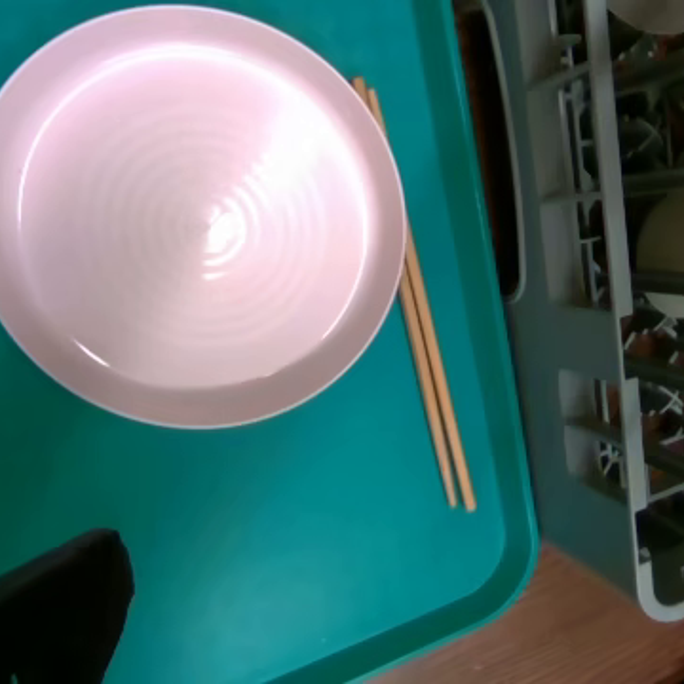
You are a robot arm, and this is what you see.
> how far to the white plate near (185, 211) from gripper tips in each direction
112 mm left, 1 mm up and 214 mm forward in the hand's frame.
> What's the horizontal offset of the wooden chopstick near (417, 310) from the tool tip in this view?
Probably 5 mm left.
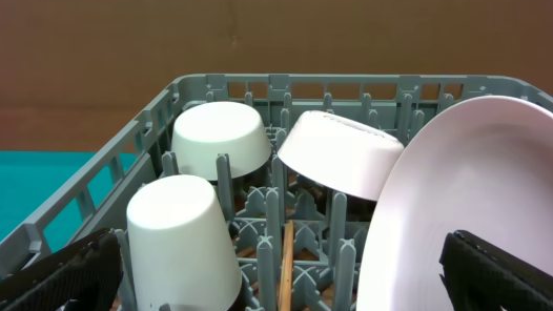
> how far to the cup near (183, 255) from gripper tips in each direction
61 mm left, 91 mm down and 84 mm forward in the hand's frame.
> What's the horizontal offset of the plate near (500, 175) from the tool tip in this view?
Probably 113 mm right.
